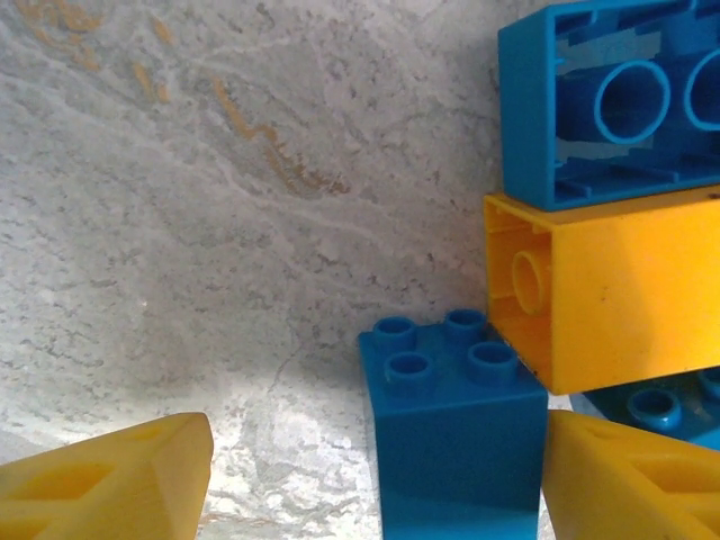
Prompt: Reply with right or left: which side of the blue two-by-two lego @ [456, 428] is the orange-yellow lego @ [608, 293] on in the image?
Response: Right

Prompt: Is the upturned blue lego @ [613, 102] positioned on the right or on the left of the blue two-by-two lego @ [456, 428], as seen in the image?
Response: Right

Prompt: Ignoring horizontal offset, is the orange-yellow lego @ [608, 293] down or up from the upturned blue lego @ [613, 102] in the frame?
Response: Down

Prompt: Would a 1.5 inches forward shift leave the gripper's fingertips beyond the upturned blue lego @ [613, 102]? True or false?
Response: True

Prompt: Judging by the image, which way, down or up, should the blue two-by-two lego @ [456, 428] go to reach the orange-yellow lego @ [608, 293]?
Response: Up

